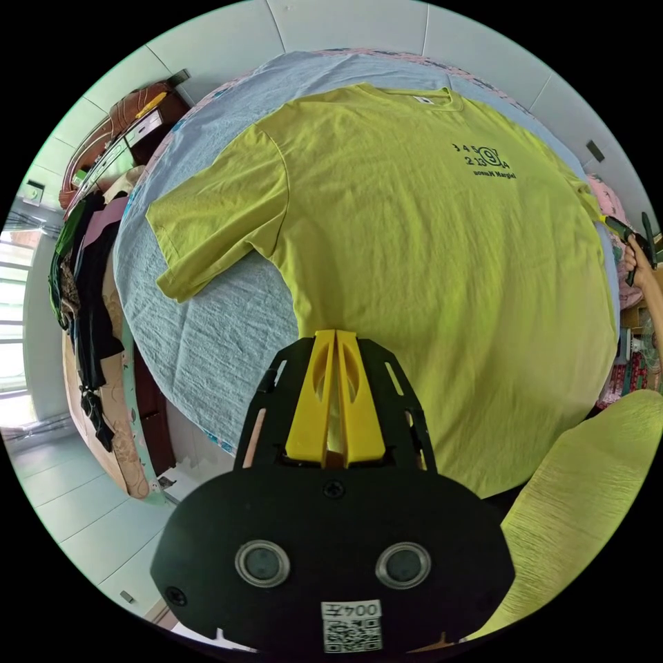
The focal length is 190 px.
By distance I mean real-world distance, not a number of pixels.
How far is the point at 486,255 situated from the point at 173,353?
400 millimetres

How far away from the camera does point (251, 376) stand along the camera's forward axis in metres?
0.20

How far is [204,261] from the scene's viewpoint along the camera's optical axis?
0.18 metres

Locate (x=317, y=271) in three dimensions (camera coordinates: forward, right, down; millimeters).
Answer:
(179, -17, -62)

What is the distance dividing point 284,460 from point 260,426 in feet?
0.05

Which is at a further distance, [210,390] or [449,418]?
[210,390]

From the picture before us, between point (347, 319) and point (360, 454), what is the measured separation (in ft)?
0.44

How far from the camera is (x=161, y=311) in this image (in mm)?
207

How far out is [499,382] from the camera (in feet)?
0.55

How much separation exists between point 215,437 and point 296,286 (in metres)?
0.21

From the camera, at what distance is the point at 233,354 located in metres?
0.20

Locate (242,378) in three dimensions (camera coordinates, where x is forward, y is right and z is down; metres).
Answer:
(0.196, -0.101, 0.046)

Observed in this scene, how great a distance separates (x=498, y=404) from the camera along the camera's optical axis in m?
0.17

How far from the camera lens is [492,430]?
0.17 metres

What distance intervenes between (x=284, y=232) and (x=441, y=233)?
0.541ft

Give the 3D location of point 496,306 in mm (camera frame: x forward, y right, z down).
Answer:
(165, 175, -32)

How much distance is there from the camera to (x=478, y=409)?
168mm

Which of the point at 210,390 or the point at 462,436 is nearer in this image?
the point at 462,436

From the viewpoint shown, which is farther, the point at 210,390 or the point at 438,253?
the point at 210,390

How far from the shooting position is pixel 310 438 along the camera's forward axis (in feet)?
0.21

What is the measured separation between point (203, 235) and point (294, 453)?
26.6cm
